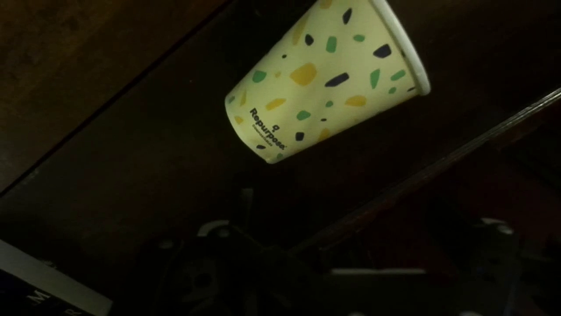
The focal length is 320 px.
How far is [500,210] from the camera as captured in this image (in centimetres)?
25.8

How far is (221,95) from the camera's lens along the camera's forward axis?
0.823 ft

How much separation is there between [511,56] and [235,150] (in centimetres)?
24.0

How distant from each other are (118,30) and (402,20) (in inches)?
7.98

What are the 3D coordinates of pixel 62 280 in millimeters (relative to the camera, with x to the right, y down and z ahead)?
(-217, 119, 317)

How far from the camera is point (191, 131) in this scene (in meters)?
0.264

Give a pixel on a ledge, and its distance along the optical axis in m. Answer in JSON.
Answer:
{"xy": [500, 120], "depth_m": 0.295}

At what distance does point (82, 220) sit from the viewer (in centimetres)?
29.9

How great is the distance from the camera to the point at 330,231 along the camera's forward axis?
1.105 ft

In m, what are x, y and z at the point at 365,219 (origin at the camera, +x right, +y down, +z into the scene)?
(0.084, 0.061, 0.329)

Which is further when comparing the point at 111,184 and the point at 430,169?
the point at 430,169

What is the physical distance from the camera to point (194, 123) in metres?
0.261

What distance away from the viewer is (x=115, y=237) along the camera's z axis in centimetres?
31.3

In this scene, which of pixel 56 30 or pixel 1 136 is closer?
pixel 56 30

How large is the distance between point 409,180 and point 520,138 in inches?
4.17

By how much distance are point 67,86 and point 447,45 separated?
0.290 m

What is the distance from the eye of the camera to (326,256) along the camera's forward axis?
0.341 meters
